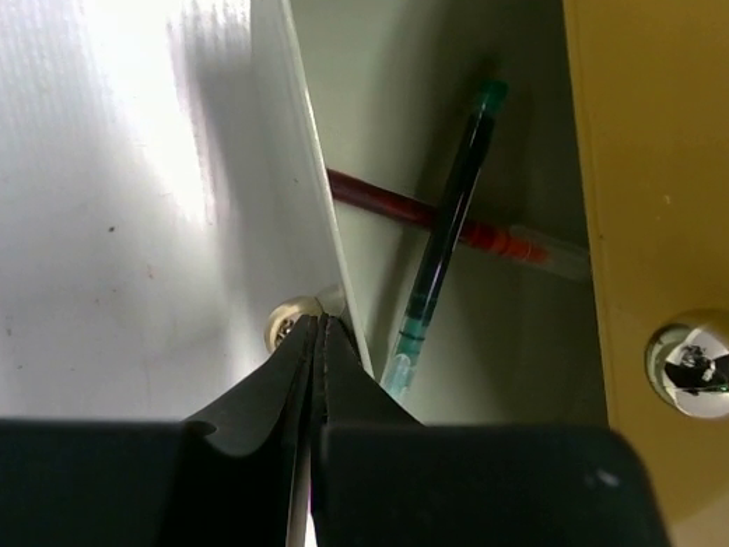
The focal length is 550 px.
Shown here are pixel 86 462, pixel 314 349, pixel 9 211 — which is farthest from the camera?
pixel 9 211

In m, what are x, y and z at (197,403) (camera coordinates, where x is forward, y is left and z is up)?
(0.221, 0.068, -0.053)

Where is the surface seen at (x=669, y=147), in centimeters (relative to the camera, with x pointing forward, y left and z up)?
(11.4, -6.3, 2.6)

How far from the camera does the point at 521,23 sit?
22.8 cm

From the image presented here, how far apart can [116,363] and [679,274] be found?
0.614ft

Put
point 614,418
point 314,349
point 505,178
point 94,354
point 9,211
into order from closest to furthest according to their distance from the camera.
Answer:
point 314,349 → point 614,418 → point 9,211 → point 94,354 → point 505,178

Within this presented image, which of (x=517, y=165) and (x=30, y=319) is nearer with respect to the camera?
(x=30, y=319)

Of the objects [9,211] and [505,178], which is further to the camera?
[505,178]

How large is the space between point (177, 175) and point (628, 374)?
15.9 centimetres

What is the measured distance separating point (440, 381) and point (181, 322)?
4.61 inches

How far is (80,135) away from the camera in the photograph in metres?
0.18

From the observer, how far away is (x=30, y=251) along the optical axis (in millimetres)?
186

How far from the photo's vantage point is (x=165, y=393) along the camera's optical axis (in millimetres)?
216

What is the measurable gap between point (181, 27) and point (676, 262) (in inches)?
6.64

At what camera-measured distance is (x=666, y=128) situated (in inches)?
4.46

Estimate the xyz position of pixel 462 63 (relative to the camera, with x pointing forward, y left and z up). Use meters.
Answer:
(0.223, -0.040, 0.085)

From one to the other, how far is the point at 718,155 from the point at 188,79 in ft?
0.53

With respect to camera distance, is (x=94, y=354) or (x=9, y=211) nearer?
(x=9, y=211)

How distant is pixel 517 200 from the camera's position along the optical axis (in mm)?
245

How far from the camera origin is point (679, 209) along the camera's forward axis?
11.7cm

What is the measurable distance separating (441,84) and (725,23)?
0.13 meters

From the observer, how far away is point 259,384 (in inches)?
3.71

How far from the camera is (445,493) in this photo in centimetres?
3.2
